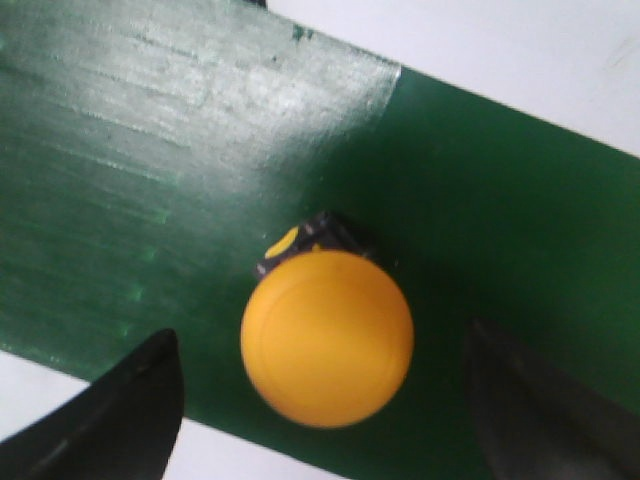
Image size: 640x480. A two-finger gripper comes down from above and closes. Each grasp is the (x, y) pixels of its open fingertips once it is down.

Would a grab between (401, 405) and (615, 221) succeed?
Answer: No

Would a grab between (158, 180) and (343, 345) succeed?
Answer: No

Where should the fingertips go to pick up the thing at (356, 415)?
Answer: [[217, 304], [441, 309]]

